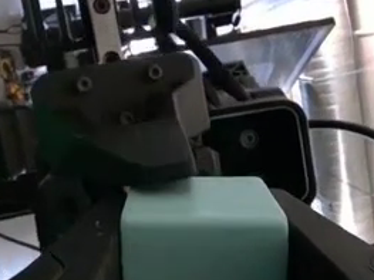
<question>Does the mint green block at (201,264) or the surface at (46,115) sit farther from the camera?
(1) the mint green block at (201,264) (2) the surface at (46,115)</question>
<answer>(2) the surface at (46,115)</answer>
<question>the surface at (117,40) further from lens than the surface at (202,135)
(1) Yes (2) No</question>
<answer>(2) No</answer>
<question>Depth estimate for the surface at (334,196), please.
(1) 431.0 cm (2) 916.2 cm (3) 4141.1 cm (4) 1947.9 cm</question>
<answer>(1) 431.0 cm</answer>
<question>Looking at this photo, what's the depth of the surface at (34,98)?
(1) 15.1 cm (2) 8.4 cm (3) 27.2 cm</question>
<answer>(1) 15.1 cm</answer>
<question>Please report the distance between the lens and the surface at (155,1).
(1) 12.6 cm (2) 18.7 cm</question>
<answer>(2) 18.7 cm</answer>
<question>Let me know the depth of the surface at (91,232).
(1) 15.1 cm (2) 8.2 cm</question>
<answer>(2) 8.2 cm</answer>
